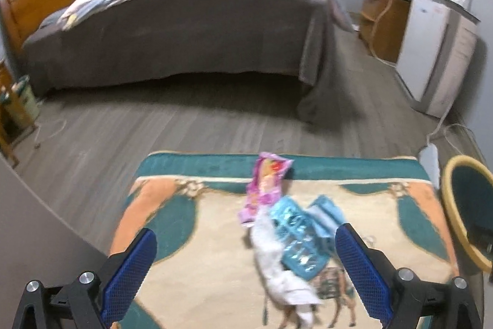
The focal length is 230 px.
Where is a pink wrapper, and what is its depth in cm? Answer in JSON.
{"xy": [266, 188], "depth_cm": 29.6}
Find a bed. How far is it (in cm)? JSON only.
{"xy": [181, 19], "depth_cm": 65.6}
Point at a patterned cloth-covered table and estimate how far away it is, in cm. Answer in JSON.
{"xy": [210, 291], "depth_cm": 23.1}
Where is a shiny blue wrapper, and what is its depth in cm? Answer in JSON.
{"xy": [298, 241], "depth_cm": 25.2}
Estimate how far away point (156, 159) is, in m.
0.35
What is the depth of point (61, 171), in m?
0.65
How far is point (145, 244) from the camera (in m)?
0.09
